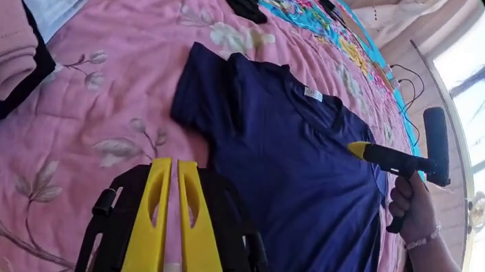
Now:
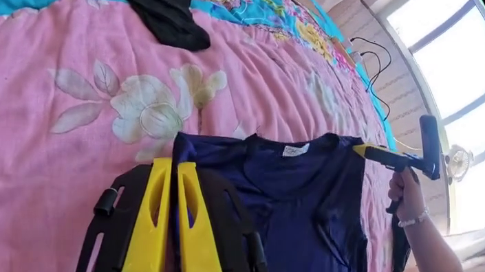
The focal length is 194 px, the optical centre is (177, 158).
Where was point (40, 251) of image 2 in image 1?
[153, 68]
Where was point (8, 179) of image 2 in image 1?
[146, 35]
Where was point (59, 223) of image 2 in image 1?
[170, 60]
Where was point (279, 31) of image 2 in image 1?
[322, 37]
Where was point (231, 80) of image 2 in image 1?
[277, 41]
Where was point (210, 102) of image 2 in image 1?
[262, 46]
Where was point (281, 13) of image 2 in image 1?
[327, 27]
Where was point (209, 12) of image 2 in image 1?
[270, 9]
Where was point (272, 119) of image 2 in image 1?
[302, 70]
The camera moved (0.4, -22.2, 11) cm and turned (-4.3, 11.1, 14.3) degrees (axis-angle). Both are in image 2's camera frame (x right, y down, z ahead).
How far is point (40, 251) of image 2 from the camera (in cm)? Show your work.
Match in image 1: (153, 68)
Lens distortion: too large to triangulate
Depth by eye ≈ 14.1 cm
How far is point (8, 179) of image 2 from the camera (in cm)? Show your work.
Match in image 1: (146, 35)
Lens distortion: too large to triangulate
Depth by eye ≈ 14.3 cm
